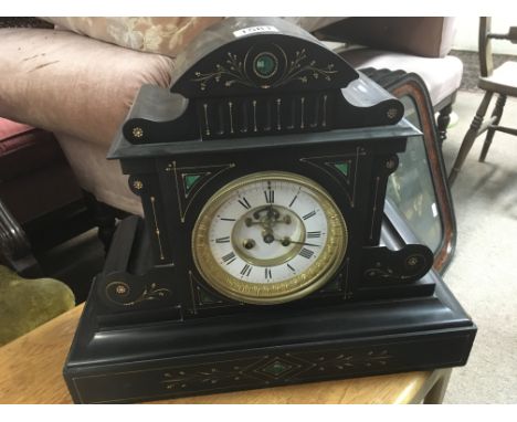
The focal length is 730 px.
Comparing the brass bezel @ column 277, row 287 and the mirror glass @ column 417, row 186, the smaller distance from the camera belongs to the brass bezel.
The real-world width of the brass bezel @ column 277, row 287 is close to 0.16 m.
The actual distance between the brass bezel @ column 277, row 287 and the mirror glass @ column 417, row 186 is close to 0.64 m.
